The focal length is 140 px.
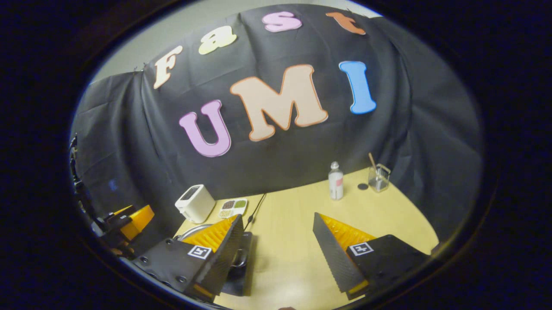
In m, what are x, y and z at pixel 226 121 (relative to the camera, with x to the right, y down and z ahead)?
(-0.212, -0.181, 0.543)

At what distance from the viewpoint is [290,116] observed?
0.533 meters

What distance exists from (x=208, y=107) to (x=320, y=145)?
0.526 m

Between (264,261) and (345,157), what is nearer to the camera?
(264,261)

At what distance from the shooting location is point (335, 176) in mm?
477

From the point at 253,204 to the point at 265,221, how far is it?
0.158 metres

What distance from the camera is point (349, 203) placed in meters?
0.490

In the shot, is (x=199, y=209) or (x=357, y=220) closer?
(x=357, y=220)

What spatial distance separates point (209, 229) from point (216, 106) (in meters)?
0.557

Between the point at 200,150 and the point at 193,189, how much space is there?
0.878ft

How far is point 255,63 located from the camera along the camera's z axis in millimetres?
420

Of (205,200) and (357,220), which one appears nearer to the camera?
(357,220)

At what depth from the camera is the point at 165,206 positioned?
0.628 m

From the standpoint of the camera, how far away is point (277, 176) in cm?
67.8

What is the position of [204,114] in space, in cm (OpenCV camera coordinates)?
(-31.9, -22.2, 52.3)

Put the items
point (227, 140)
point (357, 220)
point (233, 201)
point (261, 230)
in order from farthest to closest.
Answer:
point (233, 201) > point (227, 140) > point (261, 230) > point (357, 220)

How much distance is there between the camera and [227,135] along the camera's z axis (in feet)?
1.889

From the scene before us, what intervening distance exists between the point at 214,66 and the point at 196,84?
11.4 cm

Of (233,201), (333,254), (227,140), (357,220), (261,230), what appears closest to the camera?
(333,254)

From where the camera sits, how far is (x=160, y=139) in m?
0.557

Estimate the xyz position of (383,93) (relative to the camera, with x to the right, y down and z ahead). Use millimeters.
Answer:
(504, -347, 434)

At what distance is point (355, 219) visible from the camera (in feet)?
1.309

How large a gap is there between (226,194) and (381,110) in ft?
3.164
